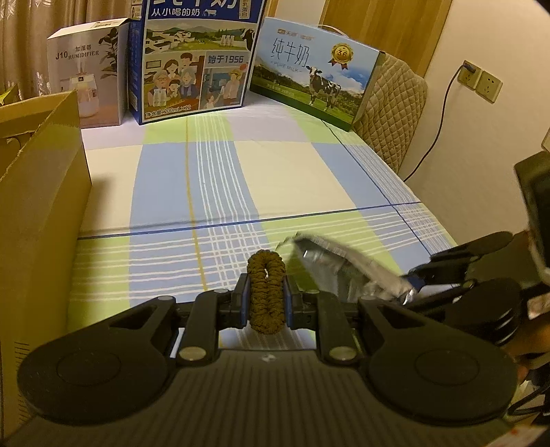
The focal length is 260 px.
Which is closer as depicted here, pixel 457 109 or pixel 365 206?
pixel 365 206

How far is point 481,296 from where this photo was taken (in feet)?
0.35

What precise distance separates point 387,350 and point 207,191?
28.2 cm

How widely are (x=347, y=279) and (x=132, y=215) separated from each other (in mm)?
227

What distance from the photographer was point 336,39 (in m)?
0.42

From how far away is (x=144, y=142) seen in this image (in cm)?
35.3

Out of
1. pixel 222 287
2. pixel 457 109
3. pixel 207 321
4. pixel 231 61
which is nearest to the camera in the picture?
pixel 207 321

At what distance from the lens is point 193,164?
13.38 inches

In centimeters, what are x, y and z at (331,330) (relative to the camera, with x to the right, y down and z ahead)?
(1.9, 3.4, 7.1)

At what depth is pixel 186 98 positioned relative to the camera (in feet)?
1.35

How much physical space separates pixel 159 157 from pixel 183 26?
0.22 metres

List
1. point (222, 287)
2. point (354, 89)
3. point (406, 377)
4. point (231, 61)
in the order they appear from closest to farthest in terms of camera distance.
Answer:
1. point (406, 377)
2. point (222, 287)
3. point (231, 61)
4. point (354, 89)

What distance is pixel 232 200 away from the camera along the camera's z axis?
0.31 meters

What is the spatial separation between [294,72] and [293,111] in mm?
93

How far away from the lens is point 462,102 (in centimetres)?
63.2

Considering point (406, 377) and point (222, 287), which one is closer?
point (406, 377)

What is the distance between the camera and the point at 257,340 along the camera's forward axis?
19.4cm

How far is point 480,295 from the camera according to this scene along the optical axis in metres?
0.11

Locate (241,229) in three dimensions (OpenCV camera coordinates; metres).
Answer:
(-0.030, 0.013, 0.277)

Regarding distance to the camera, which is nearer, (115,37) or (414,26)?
(115,37)

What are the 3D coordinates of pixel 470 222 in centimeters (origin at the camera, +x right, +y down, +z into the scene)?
(70.4, 1.8, 69.1)

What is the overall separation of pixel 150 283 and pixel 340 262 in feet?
0.54

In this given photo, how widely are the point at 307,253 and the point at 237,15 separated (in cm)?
41.4
